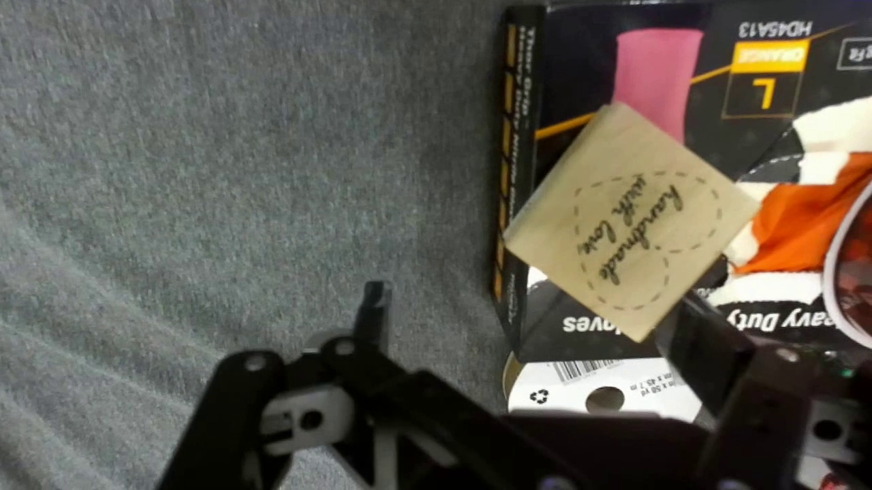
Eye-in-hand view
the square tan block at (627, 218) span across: 6 cm
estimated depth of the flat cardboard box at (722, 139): 16 cm
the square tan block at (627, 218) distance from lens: 15 cm
